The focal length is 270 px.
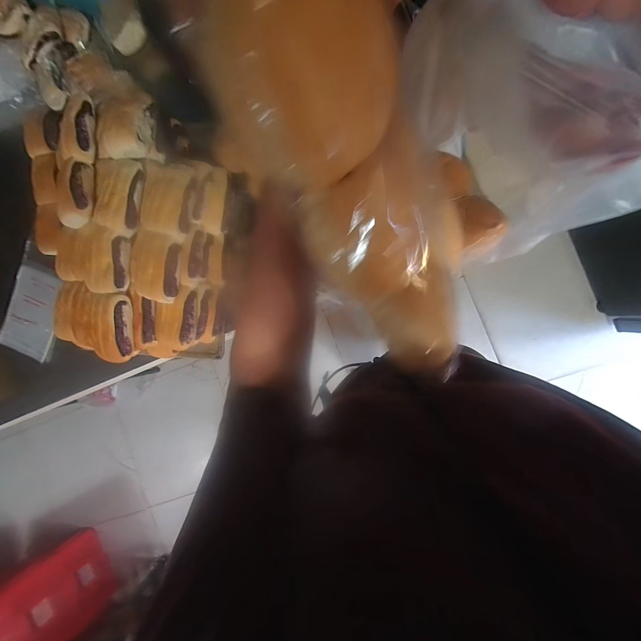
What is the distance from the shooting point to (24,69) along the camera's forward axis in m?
0.514

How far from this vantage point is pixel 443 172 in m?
0.159

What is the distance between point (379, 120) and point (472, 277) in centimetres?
112.1

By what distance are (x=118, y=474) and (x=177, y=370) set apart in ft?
1.641

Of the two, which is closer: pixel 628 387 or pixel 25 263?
pixel 25 263

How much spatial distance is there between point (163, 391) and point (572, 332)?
5.775 ft

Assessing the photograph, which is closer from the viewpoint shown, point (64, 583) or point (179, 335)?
point (179, 335)

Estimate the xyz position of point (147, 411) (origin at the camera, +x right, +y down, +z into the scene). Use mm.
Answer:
(-807, 424, 1281)

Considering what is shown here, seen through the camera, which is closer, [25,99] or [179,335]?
[179,335]

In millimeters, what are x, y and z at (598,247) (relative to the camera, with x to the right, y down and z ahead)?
(973, -255, 960)

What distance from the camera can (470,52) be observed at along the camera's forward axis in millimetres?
128

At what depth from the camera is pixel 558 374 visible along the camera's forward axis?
104.1cm

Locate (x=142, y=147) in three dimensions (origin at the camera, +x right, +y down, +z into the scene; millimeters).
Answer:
(-274, -267, 423)

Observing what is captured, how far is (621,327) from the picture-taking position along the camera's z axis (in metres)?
0.971

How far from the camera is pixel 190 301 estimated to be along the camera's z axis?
446mm

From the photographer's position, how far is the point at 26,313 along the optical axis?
0.565 meters

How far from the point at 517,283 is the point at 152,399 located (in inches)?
65.33

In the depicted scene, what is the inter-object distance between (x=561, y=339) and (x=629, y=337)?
0.640 ft

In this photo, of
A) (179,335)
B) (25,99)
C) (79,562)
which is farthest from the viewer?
(79,562)

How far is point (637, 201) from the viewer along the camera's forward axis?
0.418ft

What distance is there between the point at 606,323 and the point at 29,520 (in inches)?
102.16

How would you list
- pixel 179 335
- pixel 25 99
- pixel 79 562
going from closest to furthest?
1. pixel 179 335
2. pixel 25 99
3. pixel 79 562

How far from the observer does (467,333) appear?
1108mm
